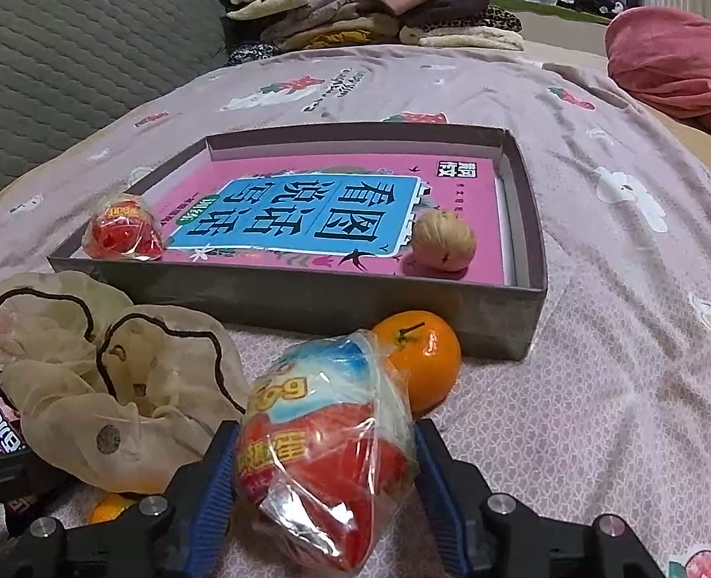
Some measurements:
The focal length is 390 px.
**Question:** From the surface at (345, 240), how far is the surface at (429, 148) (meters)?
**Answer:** ~0.155 m

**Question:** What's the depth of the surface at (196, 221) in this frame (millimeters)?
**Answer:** ~277 mm

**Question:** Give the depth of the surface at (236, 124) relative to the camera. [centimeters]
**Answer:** ~46.9 cm

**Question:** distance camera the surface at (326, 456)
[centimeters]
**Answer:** ~8.2 cm

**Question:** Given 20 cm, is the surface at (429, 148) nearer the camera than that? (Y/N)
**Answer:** N

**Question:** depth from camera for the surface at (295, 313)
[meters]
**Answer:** ~0.174 m

